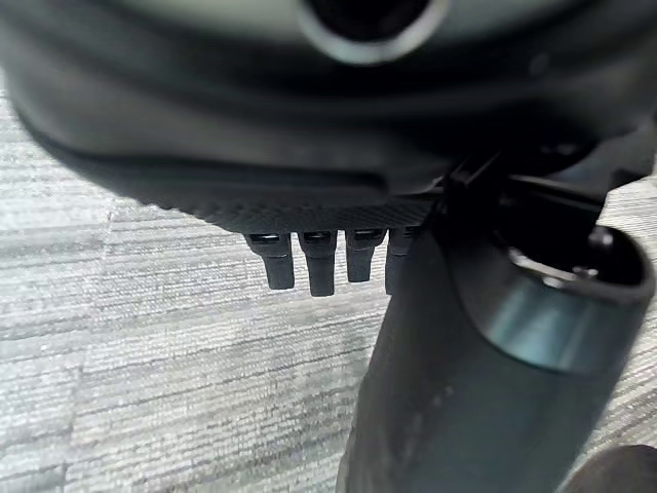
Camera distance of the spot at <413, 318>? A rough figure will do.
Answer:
7 centimetres.
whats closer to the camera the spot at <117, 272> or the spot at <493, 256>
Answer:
The spot at <493, 256>.
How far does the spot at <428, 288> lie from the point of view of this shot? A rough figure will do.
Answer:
6 centimetres.
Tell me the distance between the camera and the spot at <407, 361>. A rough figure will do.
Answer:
7 centimetres.
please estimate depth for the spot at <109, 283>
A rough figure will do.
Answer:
26 centimetres.
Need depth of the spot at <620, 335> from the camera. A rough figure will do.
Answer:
5 centimetres.
